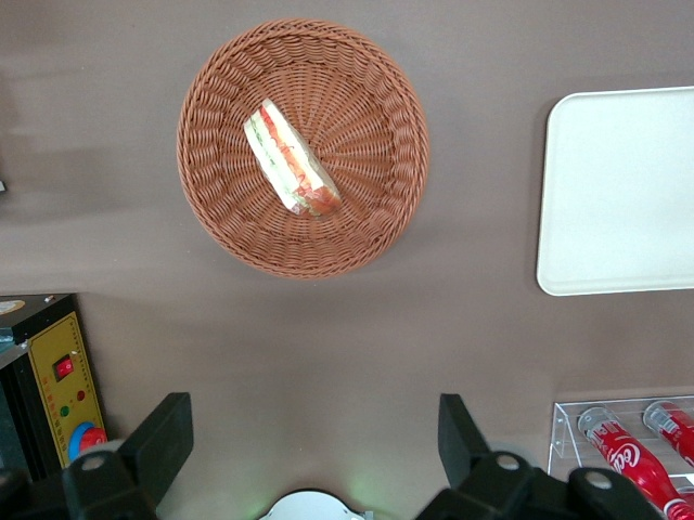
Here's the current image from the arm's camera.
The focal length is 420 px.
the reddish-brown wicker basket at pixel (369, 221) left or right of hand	Right
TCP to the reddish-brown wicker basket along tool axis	39 cm
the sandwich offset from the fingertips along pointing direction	30 cm
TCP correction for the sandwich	Left 5 cm, then up 11 cm
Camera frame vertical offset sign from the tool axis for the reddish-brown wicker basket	Up
